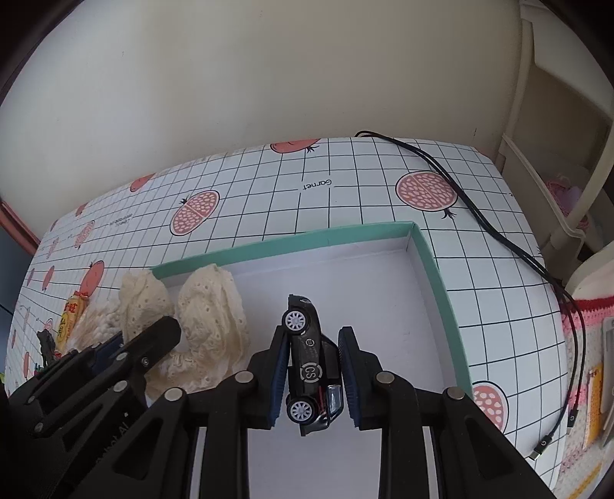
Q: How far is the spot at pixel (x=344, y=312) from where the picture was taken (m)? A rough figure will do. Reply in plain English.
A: The spot at pixel (x=344, y=312) lies at roughly 0.16 m from the camera.
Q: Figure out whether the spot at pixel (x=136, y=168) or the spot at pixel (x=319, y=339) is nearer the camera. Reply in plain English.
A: Weighing the spot at pixel (x=319, y=339) against the spot at pixel (x=136, y=168) for camera distance, the nearer is the spot at pixel (x=319, y=339).
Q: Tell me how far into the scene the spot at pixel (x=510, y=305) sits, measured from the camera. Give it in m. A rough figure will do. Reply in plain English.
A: The distance between the lens and the spot at pixel (x=510, y=305) is 0.14 m.
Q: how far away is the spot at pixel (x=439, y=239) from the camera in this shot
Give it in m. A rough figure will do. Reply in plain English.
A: Looking through the camera, the spot at pixel (x=439, y=239) is about 0.18 m away.
